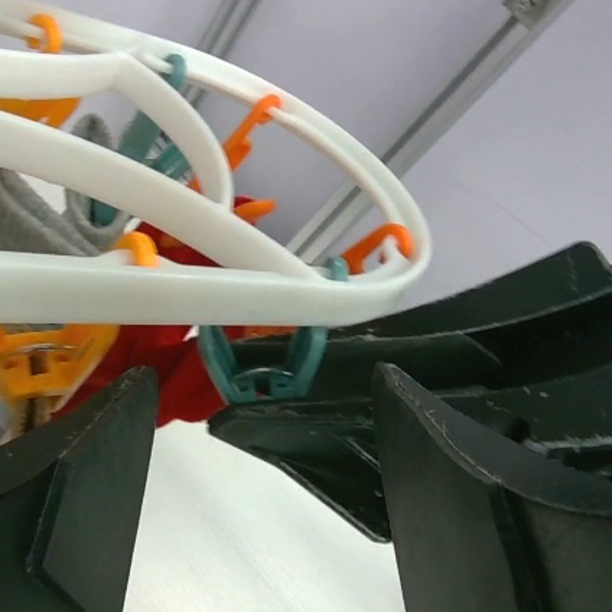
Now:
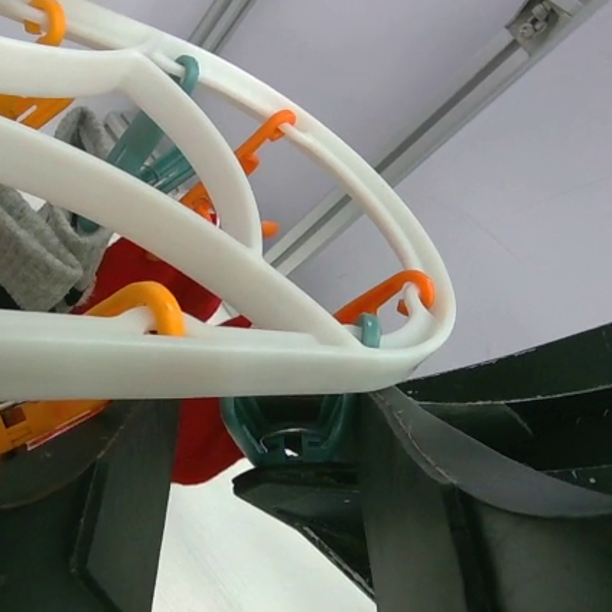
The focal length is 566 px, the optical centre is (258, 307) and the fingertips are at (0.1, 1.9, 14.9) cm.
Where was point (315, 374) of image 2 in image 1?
[274, 303]
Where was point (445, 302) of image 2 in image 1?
[420, 247]
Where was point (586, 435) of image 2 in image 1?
[552, 358]
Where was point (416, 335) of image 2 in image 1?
[386, 275]
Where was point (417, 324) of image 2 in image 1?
[391, 266]
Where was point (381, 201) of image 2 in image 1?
[365, 168]
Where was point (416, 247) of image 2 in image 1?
[398, 205]
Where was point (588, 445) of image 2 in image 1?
[554, 367]
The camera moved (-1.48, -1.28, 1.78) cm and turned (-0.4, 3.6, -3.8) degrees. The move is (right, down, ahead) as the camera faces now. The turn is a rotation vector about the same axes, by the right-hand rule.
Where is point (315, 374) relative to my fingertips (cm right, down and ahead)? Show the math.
Same point in image 1: (274, 303)
Lens distortion: small
Corrected for the turn = (274, 303) rotated by (0.4, -3.6, 3.8) degrees = (239, 299)
Parallax in x = 239 - 315 = -76 px
Pixels from centre = 239 - 258 = -19 px
Depth = (focal length * move right - pixels from centre * move ahead) / parallax = (566 * (-1.48) - (-19) * 1.78) / (-76) = (-837.68 - (-33.82)) / (-76) = -803.86 / (-76) = 10.6 cm
Right of the camera = (x - centre x) * depth / focal length = (315 - 258) * 10.6 / 566 = 1.1 cm
Down from the camera = (y - centre y) * depth / focal length = (374 - 307) * 10.6 / 566 = 1.3 cm
From the fingertips = (right, down, depth) - fingertips = (1.1, 1.3, 10.6) - (0.1, 1.9, 14.9) = (1.0, -0.6, -4.3) cm
If I closed now, would that point be between the fingertips? no
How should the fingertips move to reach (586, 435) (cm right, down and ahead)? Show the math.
Same point in image 1: (552, 358)
Lens distortion: small
Corrected for the turn = (552, 358) rotated by (0.4, -3.6, 3.8) degrees = (504, 370)
Parallax in x = 504 - 586 = -82 px
Pixels from centre = 504 - 258 = 246 px
Depth = (focal length * move right - pixels from centre * move ahead) / parallax = (566 * (-1.48) - 246 * 1.78) / (-82) = (-837.68 - 437.88) / (-82) = -1275.56 / (-82) = 15.6 cm
Right of the camera ~ 9.2 cm
Down from the camera ~ 3.6 cm
From the fingertips = (right, down, depth) - fingertips = (9.2, 3.6, 15.6) - (0.1, 1.9, 14.9) = (9.1, 1.7, 0.7) cm
If I closed now, would that point be between the fingertips? no
